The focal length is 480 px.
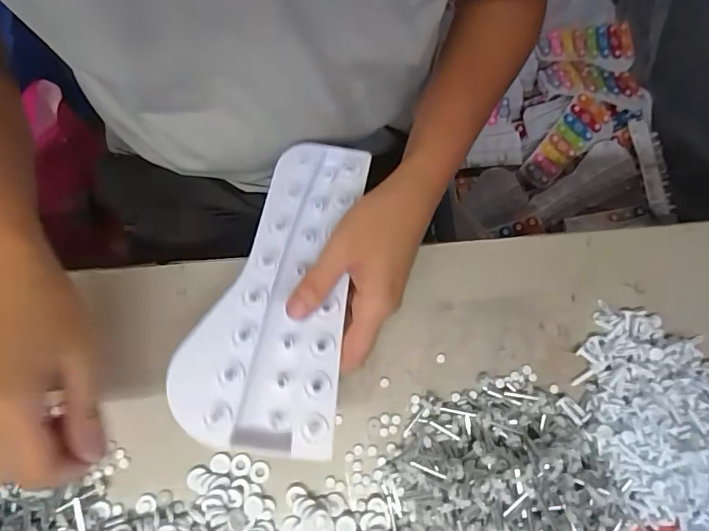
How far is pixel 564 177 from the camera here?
100.9 centimetres

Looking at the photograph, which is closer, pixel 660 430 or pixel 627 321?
pixel 660 430

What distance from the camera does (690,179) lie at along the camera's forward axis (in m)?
0.95

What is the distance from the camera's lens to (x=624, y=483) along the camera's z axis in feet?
1.23

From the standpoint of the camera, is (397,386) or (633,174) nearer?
(397,386)

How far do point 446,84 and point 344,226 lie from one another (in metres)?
0.15

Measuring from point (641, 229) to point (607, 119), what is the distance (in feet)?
2.33

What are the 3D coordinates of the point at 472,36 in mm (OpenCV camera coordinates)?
(98, -190, 398)

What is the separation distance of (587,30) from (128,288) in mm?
1151

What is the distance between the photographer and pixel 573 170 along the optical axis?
100.6cm

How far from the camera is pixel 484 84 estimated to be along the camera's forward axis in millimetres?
390

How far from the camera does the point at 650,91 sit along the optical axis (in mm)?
1048

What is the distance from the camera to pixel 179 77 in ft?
1.09

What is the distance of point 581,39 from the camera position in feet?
3.60

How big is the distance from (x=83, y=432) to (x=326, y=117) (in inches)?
11.02

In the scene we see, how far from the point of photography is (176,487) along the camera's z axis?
37.4cm

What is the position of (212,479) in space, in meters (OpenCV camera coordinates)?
(-0.110, 0.165, 0.371)

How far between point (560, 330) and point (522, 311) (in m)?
0.04

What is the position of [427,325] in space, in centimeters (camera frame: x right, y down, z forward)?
(6.2, 5.1, 40.7)

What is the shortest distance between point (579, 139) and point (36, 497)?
1.06 meters

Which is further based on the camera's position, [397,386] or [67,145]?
[67,145]

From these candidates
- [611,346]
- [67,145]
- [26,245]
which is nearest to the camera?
[26,245]

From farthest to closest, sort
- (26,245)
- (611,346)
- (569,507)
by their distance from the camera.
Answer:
1. (611,346)
2. (569,507)
3. (26,245)
